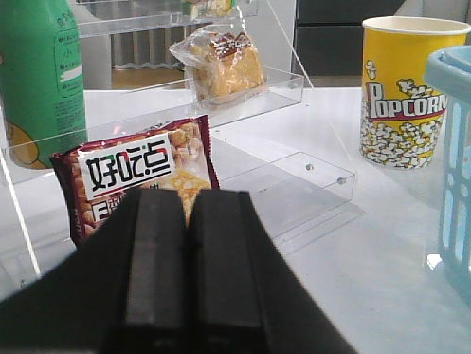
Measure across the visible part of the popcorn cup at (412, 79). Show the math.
Actual size: about 19.7 cm
Endpoints: (407, 169), (417, 17)
Size in pixels = sqrt((417 - 407)^2 + (169 - 17)^2) = 152 px
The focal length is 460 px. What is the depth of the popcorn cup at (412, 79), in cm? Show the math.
Depth = focal length * actual size / size in pixels = 460 * 19.7 / 152 = 59.6 cm
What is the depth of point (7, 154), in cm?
37.4
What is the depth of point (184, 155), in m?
0.40
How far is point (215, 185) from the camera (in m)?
0.42
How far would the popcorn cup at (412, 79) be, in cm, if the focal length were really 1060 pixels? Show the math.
Depth = focal length * actual size / size in pixels = 1060 * 19.7 / 152 = 137.4 cm
